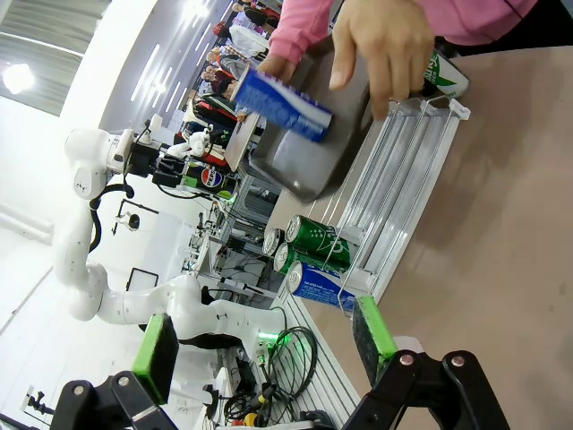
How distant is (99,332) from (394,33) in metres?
3.657

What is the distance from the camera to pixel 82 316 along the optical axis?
81.1cm

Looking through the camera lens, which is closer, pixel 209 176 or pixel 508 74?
pixel 508 74

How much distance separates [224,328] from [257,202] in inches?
90.28

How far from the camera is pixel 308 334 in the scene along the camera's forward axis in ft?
3.005

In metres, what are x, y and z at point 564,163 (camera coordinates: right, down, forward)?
(0.314, -0.068, 0.265)

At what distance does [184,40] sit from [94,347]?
5.123 metres

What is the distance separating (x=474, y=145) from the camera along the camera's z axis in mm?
408

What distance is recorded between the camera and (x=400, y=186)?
53.5 cm

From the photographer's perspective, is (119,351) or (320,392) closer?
(320,392)

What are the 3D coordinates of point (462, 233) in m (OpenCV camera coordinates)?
(0.233, 0.013, 0.388)

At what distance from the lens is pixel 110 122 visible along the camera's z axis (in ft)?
13.911

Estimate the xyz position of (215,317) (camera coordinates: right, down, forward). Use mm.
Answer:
(-223, 290, 956)

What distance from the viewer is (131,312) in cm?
88.0

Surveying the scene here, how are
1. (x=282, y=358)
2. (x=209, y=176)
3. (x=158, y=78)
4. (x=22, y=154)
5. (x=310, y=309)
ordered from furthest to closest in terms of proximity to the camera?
(x=158, y=78) > (x=22, y=154) > (x=282, y=358) > (x=209, y=176) > (x=310, y=309)

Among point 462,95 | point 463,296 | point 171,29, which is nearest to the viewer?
point 463,296

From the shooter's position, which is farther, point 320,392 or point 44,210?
point 44,210

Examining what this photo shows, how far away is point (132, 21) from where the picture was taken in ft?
11.781

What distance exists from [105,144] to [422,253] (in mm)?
690

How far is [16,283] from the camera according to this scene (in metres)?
2.721

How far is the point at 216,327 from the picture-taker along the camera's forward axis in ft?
3.151

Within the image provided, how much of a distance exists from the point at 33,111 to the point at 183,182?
173.13 inches

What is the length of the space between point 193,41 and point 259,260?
4.160 m
